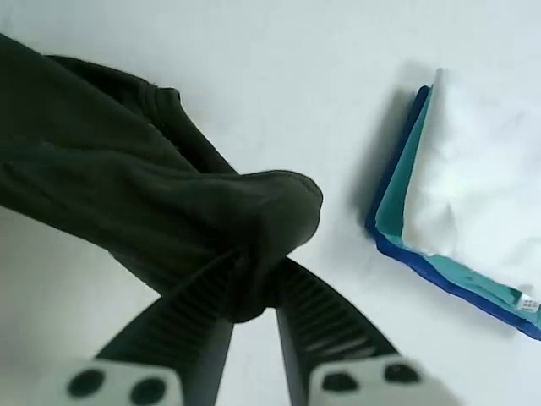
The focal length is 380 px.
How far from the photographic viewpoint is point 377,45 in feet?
1.02

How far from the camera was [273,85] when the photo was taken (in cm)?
29.7

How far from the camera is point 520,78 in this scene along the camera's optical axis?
32.9cm

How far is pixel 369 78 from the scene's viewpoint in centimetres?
30.9

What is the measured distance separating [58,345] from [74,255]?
2.48 inches

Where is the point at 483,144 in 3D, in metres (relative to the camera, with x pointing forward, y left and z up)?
(0.270, -0.144, 0.042)

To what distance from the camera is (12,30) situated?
271 millimetres

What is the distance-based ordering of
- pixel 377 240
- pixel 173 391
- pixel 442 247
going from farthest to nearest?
pixel 377 240 > pixel 442 247 > pixel 173 391

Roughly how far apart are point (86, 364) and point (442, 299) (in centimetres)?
29.2

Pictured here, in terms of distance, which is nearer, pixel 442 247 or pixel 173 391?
pixel 173 391

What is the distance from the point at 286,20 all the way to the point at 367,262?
0.20 metres

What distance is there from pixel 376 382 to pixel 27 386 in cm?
28.3

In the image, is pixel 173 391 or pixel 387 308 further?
pixel 387 308

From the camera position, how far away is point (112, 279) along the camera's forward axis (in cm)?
27.2

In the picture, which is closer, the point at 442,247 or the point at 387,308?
the point at 442,247

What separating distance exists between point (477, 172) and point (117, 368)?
25.7 centimetres

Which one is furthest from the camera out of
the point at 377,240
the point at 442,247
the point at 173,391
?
the point at 377,240

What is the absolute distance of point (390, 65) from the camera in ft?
1.02

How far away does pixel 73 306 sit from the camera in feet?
0.88

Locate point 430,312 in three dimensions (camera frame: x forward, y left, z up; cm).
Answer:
(30.6, -12.1, -8.7)

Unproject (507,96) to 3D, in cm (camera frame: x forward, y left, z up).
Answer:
(32.6, -19.5, 9.1)

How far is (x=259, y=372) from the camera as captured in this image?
0.932 feet

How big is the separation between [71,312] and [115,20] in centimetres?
21.3
